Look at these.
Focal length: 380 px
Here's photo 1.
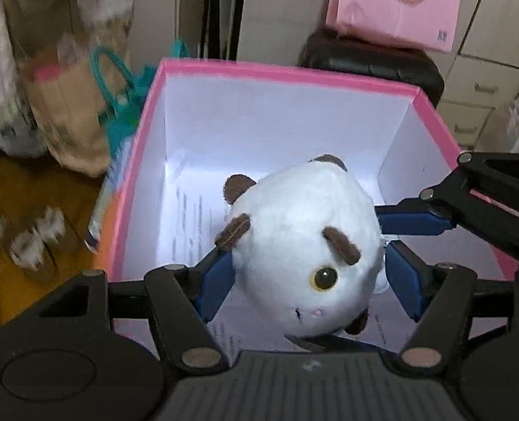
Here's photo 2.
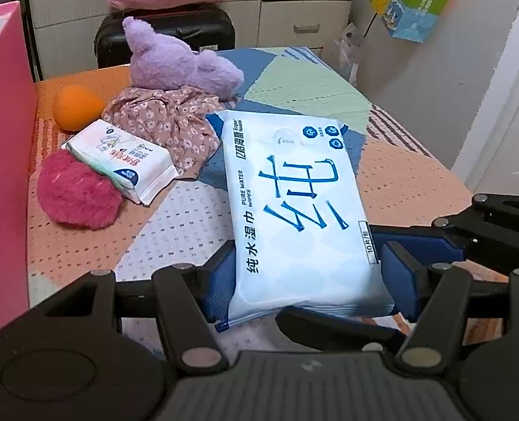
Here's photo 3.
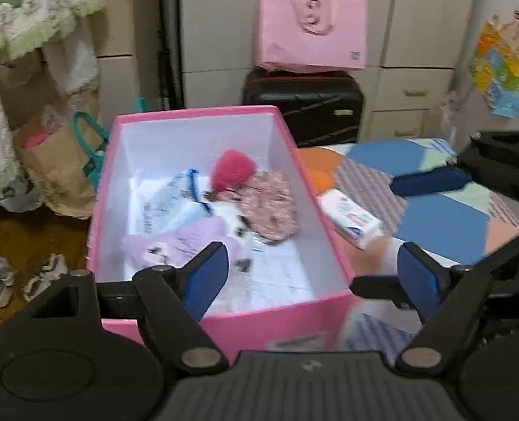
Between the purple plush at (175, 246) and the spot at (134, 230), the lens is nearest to the purple plush at (175, 246).
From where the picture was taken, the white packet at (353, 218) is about 443 millimetres away.
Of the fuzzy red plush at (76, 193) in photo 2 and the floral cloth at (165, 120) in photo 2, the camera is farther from the floral cloth.
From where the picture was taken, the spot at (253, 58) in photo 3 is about 1115 millimetres away.
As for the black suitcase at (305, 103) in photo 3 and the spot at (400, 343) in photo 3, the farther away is the black suitcase at (305, 103) in photo 3.
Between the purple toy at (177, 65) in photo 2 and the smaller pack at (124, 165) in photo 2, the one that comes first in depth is the smaller pack.
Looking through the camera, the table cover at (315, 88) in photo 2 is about 377 millimetres away.
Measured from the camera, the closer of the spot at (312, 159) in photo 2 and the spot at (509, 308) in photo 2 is the spot at (509, 308) in photo 2.
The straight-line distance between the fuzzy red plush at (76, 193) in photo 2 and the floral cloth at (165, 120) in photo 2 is 92 millimetres.
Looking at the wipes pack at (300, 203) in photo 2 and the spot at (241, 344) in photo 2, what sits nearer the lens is the wipes pack at (300, 203) in photo 2.
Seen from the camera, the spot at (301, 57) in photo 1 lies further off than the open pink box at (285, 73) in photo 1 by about 653 millimetres.
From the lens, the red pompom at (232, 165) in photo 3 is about 472 millimetres away.
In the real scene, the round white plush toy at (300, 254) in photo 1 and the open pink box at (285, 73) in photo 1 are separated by 168 millimetres, point to point.
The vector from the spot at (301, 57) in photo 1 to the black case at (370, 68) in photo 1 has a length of 203 millimetres.
